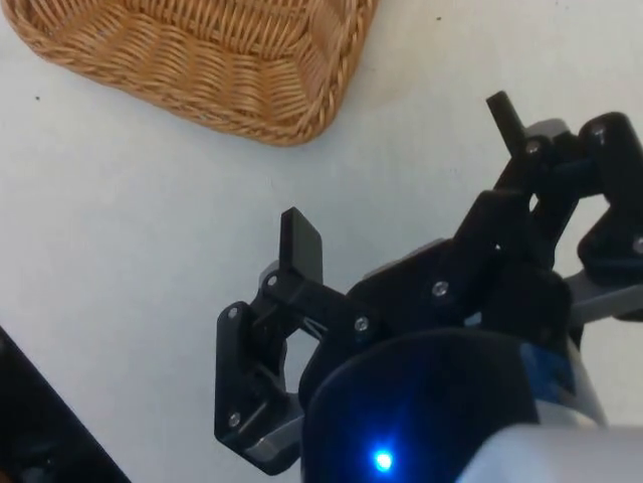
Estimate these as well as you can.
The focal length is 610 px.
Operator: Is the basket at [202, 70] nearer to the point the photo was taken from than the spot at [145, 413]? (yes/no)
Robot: yes
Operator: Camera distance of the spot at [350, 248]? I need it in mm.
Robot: It's roughly 459 millimetres from the lens.
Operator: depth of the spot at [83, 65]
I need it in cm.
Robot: It's 34.8 centimetres away.
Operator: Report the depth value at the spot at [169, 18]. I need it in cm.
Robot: The spot at [169, 18] sits about 37.5 centimetres away.
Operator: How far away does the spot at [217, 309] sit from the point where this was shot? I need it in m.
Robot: About 0.506 metres.
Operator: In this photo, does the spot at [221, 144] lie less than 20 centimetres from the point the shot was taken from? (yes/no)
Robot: no
